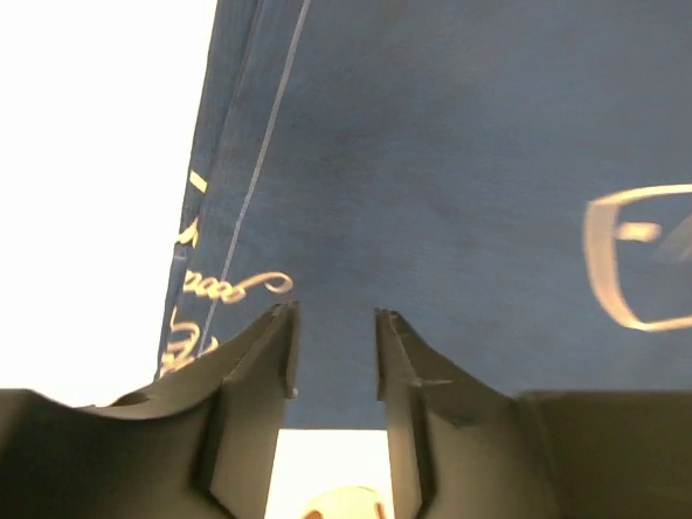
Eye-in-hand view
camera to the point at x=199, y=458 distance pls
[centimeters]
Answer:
7.0
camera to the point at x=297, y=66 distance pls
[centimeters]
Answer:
17.6
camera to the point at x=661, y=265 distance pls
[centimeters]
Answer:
27.8
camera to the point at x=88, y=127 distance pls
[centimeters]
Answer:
17.2
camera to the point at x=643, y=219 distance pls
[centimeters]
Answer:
25.5
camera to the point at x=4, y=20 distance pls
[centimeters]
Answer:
15.1
